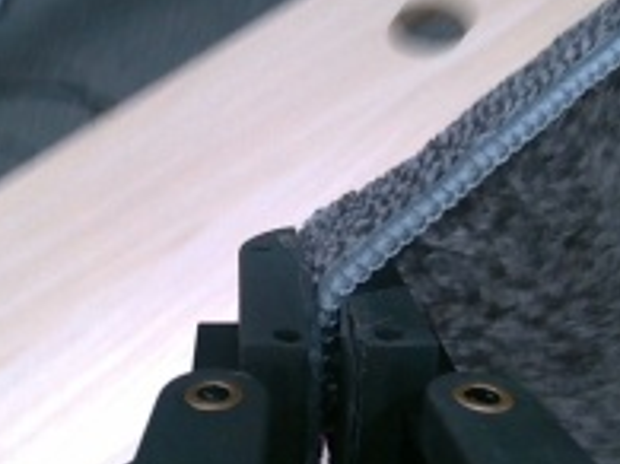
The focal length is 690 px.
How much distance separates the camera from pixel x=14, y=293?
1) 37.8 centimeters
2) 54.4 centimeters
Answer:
1
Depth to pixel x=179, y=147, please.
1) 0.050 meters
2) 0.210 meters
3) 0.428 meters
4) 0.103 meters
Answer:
3
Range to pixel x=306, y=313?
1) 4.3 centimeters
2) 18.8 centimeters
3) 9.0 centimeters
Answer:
3
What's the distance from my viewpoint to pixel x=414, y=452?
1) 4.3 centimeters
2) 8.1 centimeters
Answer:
2
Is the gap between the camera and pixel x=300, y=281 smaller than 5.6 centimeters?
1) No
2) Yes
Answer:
1
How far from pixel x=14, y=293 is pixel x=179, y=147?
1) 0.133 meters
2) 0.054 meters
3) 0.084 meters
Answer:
1
